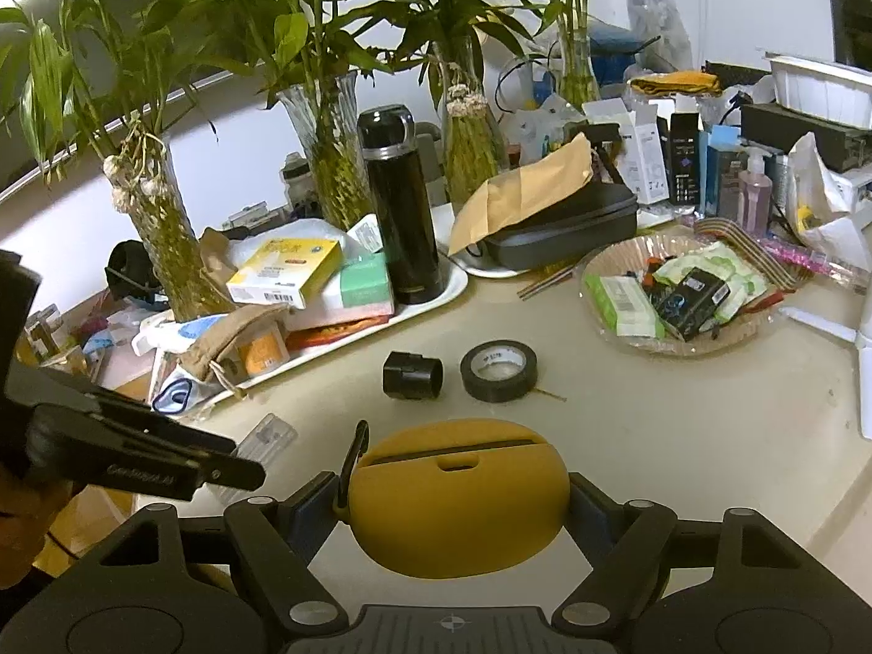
The width across the black tape roll at column 498, row 370 works out to 0.07m.
In reality, the black cylinder at column 413, row 377 is 0.06m wide.
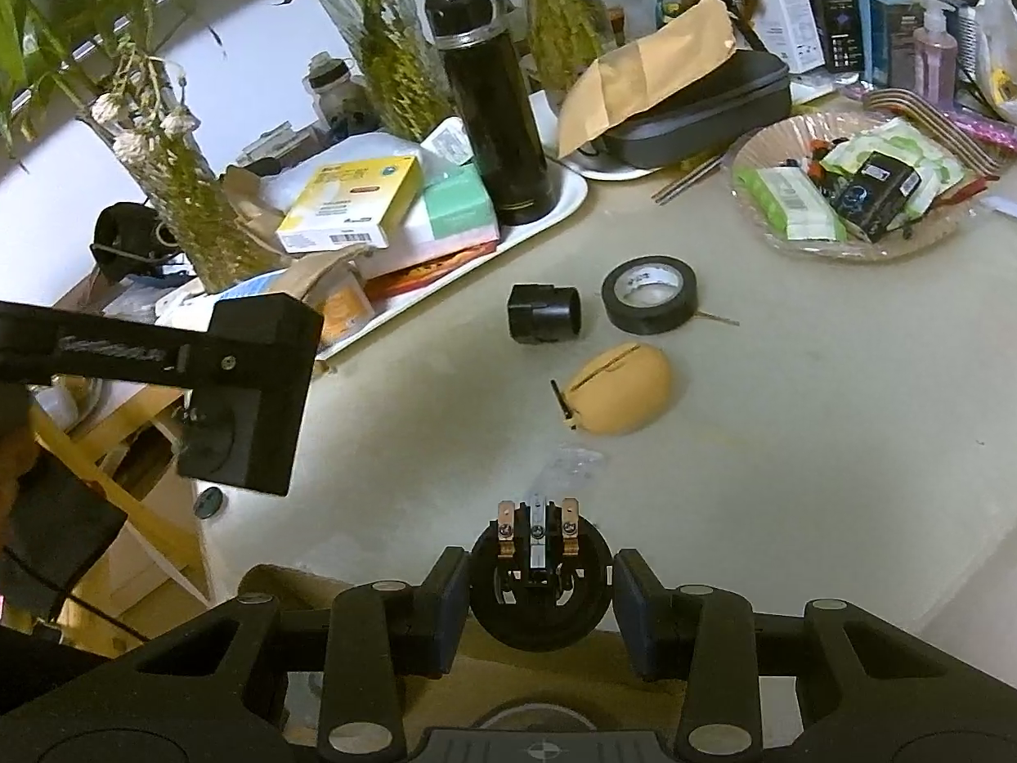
The width across the cylinder at column 544, row 313 works out to 0.05m.
